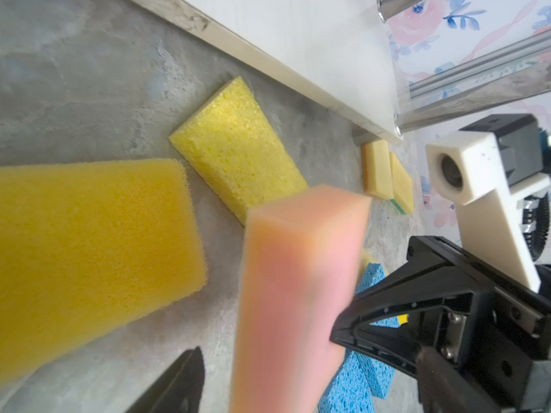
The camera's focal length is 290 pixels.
If the screen darkens row by row starting at the bottom, which of the pale yellow sponge near (227, 141) or the blue sponge near (346, 408) goes dark first?
1) the pale yellow sponge
2) the blue sponge
Answer:
2) the blue sponge
Comparing closeness to the camera, which of these claims is accurate: the orange-backed sponge near (47, 253) is nearer or the blue sponge near (346, 408) is nearer?
1) the blue sponge is nearer
2) the orange-backed sponge is nearer
Answer:
2) the orange-backed sponge is nearer
Trimming one side off the image so that the orange-backed sponge near (47, 253) is cut out, which side goes, the right or left?
1) left
2) right
Answer:
1) left
Sideways bump of the orange-backed sponge near (47, 253) with the gripper: trailing edge is left or right, camera view?
1) right
2) left
Answer:
1) right
Sorting the pale yellow sponge near (227, 141) and the blue sponge near (346, 408) by pixel row counted from the top, smallest first, which ends up first in the list: the blue sponge near (346, 408) or the pale yellow sponge near (227, 141)?
1) the pale yellow sponge
2) the blue sponge
Answer:
1) the pale yellow sponge
In the camera's view, should the gripper head right or left to get from the blue sponge near (346, 408) to the pale yellow sponge near (227, 141)?
1) left
2) right
Answer:
1) left
